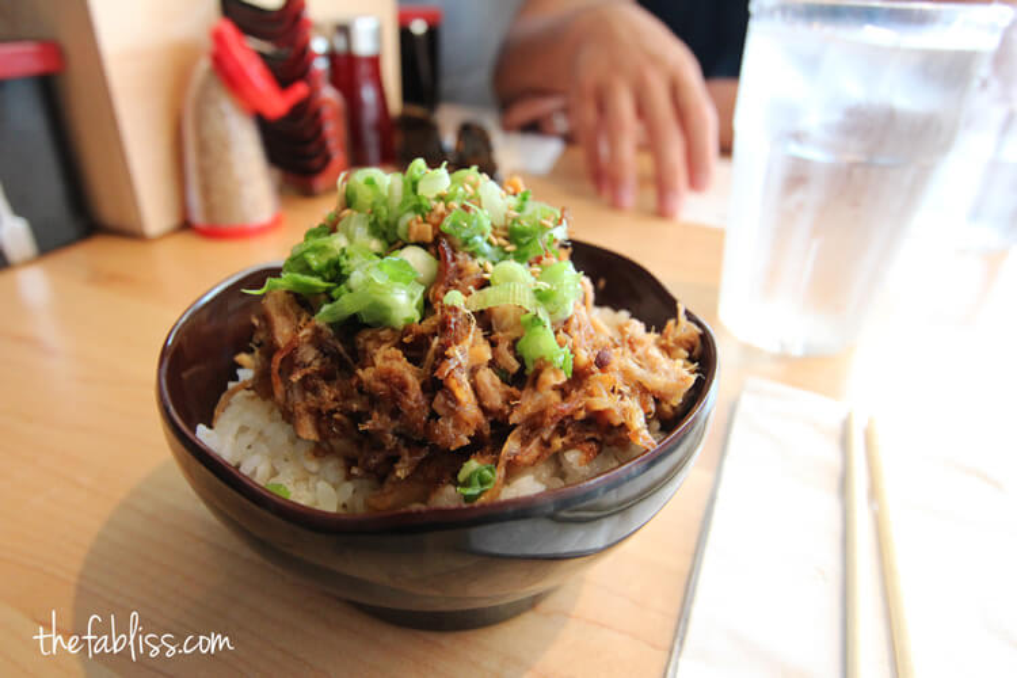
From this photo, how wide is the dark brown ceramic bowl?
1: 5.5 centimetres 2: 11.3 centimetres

2

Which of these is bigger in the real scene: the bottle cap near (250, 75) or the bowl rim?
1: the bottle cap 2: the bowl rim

2

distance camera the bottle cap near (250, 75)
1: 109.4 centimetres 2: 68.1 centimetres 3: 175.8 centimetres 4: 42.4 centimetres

4

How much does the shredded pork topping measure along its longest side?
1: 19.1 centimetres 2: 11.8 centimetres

2

